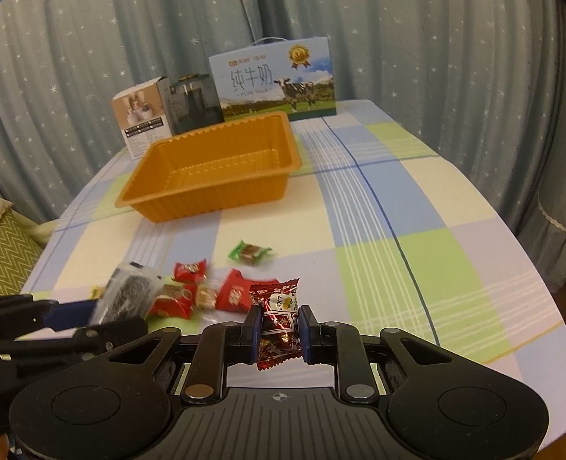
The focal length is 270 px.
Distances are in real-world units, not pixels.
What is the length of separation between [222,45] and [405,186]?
60.9 centimetres

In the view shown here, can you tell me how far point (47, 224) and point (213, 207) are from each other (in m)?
1.063

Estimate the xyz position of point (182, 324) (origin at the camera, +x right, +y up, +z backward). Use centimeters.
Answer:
(-10.2, -9.5, -25.5)

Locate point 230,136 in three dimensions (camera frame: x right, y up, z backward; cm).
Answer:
(-9.7, 17.5, -48.6)

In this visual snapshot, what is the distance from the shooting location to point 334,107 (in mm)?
619

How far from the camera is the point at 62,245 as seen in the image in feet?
1.352

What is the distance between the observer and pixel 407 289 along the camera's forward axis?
246mm

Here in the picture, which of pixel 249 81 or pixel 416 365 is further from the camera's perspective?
pixel 249 81

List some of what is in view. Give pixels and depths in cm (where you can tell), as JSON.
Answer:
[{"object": "milk carton box", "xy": [276, 82], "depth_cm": 57.2}, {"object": "small white box", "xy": [142, 117], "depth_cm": 58.2}, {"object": "dark jar", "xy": [192, 102], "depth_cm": 58.1}, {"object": "cushioned seat", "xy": [4, 249]}, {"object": "checked tablecloth", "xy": [390, 231], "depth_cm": 31.0}, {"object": "dark red candy wrapper", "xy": [278, 319], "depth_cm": 13.0}]

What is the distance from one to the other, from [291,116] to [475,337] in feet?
1.942

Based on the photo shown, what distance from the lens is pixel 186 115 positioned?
1.957 feet

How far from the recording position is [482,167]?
0.929 m

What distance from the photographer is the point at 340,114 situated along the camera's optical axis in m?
0.631

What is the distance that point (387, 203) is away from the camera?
349mm

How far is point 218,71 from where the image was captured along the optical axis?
1.776 ft

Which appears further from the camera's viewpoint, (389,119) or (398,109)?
(398,109)

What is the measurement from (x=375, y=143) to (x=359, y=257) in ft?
0.951

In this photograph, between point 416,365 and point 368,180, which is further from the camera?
point 368,180
